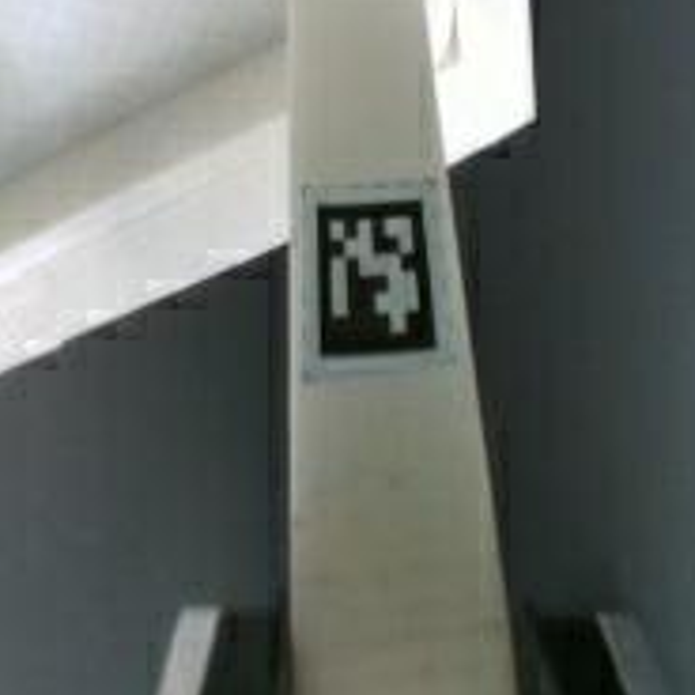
### Pixel (198, 152) and pixel (651, 232): which is further from the camera?
Options: pixel (198, 152) | pixel (651, 232)
pixel (651, 232)

### In terms of depth, which comes first from the camera: pixel (451, 50) or pixel (77, 81)?
Options: pixel (77, 81) | pixel (451, 50)
pixel (451, 50)

### What is the depth separation between pixel (636, 28) and pixel (628, 334), the farther of the two?
Options: 6cm | 4cm
6cm

### Camera distance of pixel (73, 481)?
Options: 31cm | 57cm
31cm

### Give an estimate of the distance between pixel (451, 50) and pixel (198, 152).
Options: 15cm | 8cm | 27cm
8cm

### Distance from pixel (651, 232) to pixel (77, 81)?
Options: 22cm | 55cm | 35cm
22cm

### distance from pixel (73, 481) to pixel (628, 334)?
Options: 10cm | 27cm | 19cm | 14cm
27cm

